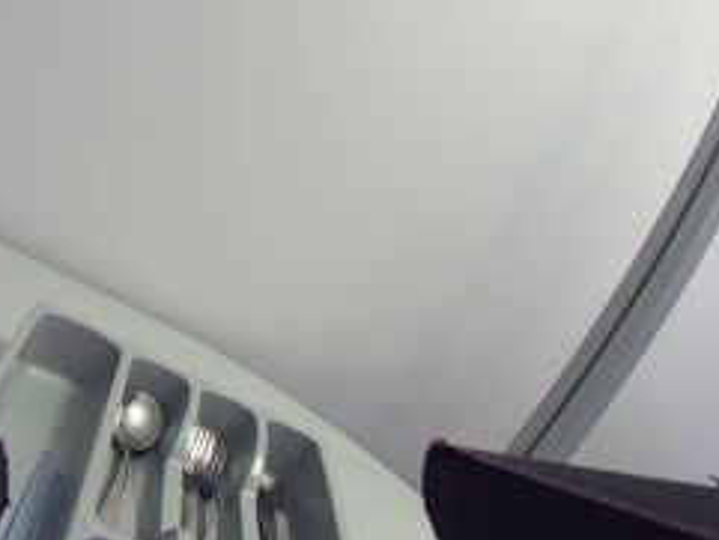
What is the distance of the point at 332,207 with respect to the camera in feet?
2.77

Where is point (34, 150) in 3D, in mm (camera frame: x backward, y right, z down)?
(-721, -376, -144)

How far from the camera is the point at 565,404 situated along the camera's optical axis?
0.75 meters

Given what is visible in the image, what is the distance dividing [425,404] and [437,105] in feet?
1.38

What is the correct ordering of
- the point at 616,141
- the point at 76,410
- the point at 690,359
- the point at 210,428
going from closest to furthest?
1. the point at 76,410
2. the point at 210,428
3. the point at 616,141
4. the point at 690,359

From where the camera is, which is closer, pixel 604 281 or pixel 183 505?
pixel 183 505

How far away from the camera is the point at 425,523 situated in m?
0.71

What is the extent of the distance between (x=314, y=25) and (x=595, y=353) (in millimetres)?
496

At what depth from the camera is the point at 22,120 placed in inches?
27.83

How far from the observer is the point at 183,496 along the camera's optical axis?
0.48m

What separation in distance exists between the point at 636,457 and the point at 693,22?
0.72 meters

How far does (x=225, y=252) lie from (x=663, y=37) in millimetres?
710

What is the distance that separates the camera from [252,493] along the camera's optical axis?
0.51 meters

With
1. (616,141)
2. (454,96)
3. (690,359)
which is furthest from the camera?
(690,359)

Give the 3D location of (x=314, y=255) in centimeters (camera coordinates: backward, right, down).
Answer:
(-85.8, -5.6, -1.9)

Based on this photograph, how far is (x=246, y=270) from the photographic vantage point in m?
0.84

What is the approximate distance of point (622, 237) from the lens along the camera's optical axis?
980 mm

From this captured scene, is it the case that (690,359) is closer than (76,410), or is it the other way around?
(76,410)

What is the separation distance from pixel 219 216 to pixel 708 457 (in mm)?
1039

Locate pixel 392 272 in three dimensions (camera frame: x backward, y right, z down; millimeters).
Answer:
(-895, 44, 4)

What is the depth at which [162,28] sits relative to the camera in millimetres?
721

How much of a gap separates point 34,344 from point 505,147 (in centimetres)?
63.7
